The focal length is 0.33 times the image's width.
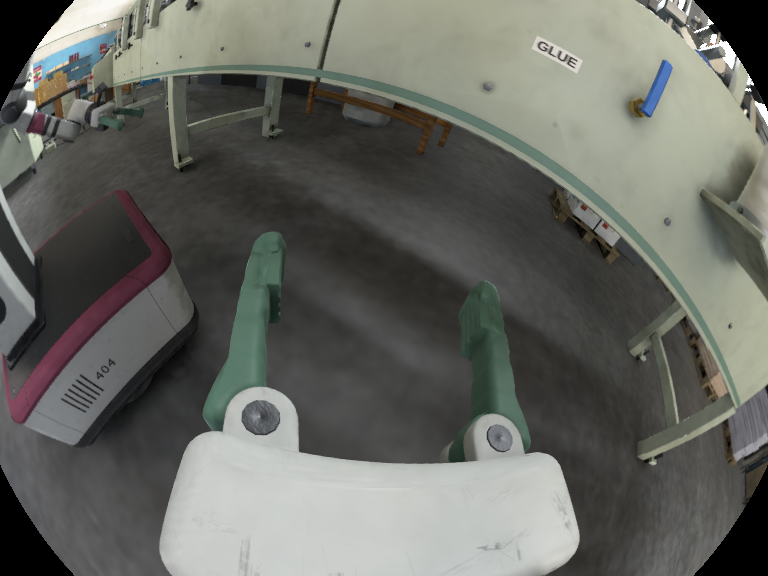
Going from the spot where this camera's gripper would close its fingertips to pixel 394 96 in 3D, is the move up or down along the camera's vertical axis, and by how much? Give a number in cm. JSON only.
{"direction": "up", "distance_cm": 30.7}

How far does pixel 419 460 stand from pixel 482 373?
0.44 meters

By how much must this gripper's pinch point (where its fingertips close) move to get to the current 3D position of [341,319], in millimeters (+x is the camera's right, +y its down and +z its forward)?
(-95, 77, 441)

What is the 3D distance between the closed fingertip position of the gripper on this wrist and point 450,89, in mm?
343

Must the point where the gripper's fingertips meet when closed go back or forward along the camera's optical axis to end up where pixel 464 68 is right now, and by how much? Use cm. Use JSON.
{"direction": "forward", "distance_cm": 12.2}

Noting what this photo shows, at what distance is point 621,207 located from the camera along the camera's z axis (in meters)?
0.25

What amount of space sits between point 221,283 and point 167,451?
1.341 ft

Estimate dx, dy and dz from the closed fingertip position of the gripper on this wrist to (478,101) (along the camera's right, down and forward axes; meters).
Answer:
(0.139, -0.265, 0.147)

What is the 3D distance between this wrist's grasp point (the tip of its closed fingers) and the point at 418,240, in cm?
74.6

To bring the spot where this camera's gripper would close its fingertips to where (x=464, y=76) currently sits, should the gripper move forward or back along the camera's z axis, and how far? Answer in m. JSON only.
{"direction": "forward", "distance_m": 0.131}

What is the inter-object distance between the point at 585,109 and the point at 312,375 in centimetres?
64.7

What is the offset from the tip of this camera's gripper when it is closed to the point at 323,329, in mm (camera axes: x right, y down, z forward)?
(-131, 97, 411)

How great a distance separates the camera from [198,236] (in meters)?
0.61

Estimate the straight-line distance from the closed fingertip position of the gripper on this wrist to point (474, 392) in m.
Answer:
0.07

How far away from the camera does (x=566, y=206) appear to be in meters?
1.54

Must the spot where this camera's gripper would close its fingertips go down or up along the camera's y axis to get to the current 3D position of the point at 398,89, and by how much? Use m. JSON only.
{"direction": "up", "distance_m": 0.313}

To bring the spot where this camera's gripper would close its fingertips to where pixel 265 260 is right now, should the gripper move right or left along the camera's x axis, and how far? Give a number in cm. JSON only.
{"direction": "left", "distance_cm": 4.9}

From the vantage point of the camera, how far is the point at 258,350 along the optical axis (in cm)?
6.8

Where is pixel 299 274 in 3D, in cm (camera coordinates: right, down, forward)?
(-21.6, -3.4, 62.7)

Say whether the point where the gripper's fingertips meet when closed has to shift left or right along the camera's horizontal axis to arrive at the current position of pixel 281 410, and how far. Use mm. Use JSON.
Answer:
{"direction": "left", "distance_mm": 22}
